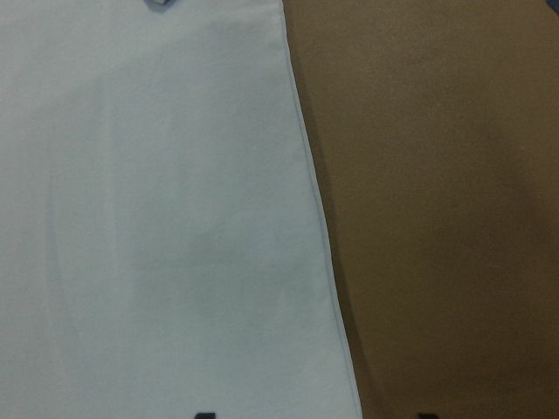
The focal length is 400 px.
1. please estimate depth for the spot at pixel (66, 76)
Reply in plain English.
About 34.2 centimeters from the camera.
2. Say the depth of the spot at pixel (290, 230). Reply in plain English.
Depth: 25.1 centimeters.
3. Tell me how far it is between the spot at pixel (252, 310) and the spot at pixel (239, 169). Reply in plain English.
roughly 9.3 centimeters
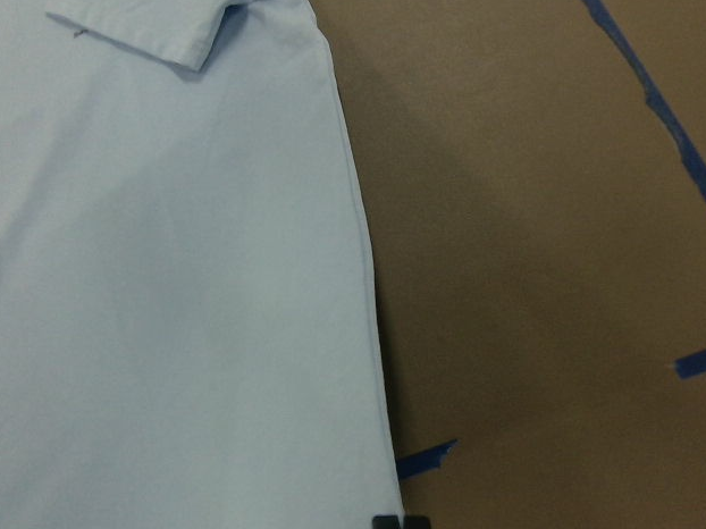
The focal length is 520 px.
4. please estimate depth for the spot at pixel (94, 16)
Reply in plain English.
About 43.3 centimeters from the camera.
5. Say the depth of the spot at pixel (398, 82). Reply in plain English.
Depth: 35.0 centimeters.
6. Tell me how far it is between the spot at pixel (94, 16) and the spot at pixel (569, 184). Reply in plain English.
roughly 39.6 centimeters
